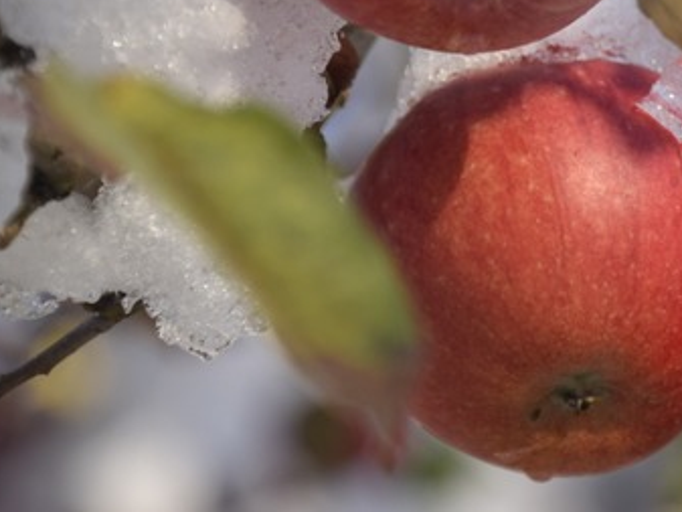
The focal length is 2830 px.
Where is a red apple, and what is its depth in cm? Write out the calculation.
Location: (565, 264)
Endpoints: (480, 73), (646, 454)
Apparent size = sqrt((646 - 480)^2 + (454 - 73)^2) = 416 px
Real size: about 7.4 cm
Distance from the camera = focal length * real size / apparent size = 2830 * 7.4 / 416 = 50.3 cm
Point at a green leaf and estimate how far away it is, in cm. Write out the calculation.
Location: (260, 223)
Endpoints: (53, 65), (409, 365)
Apparent size = sqrt((409 - 53)^2 + (365 - 65)^2) = 466 px
Real size: about 5.8 cm
Distance from the camera = focal length * real size / apparent size = 2830 * 5.8 / 466 = 35.2 cm
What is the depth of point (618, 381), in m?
0.508
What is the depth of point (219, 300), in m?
0.493
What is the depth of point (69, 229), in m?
0.480
